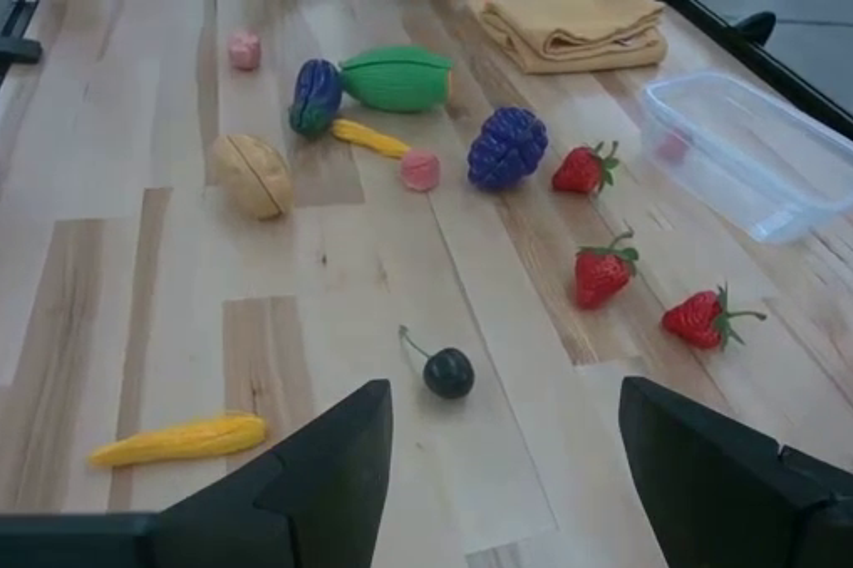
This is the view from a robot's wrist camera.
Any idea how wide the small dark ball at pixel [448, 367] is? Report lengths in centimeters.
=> 2
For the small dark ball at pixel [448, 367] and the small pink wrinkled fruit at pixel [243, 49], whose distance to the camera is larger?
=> small pink wrinkled fruit
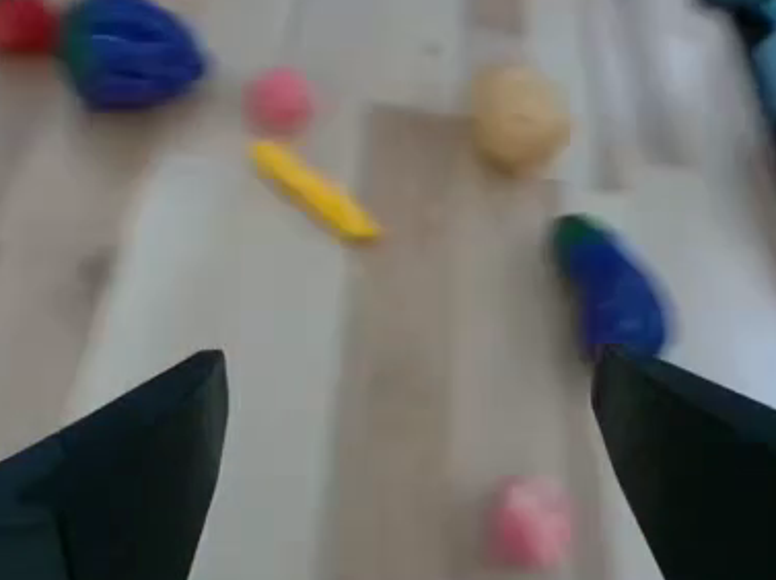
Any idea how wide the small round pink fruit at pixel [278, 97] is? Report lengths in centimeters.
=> 3
